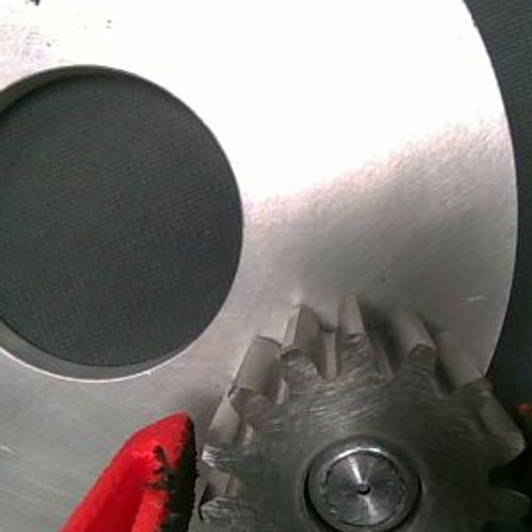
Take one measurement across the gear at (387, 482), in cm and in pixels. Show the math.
Physical span: about 3.5 cm
Edges: (220, 415), (485, 522)
Span in the image = sqrt((485 - 220)^2 + (522 - 415)^2) = 286 px
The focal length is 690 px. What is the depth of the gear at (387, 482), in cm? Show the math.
Distance from the camera = focal length * physical span / span in the image = 690 * 3.5 / 286 = 8.4 cm
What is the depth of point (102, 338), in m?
0.12
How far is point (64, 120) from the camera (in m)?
0.12
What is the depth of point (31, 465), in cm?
11.6
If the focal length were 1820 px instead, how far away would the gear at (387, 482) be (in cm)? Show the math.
Distance from the camera = focal length * physical span / span in the image = 1820 * 3.5 / 286 = 22.3 cm
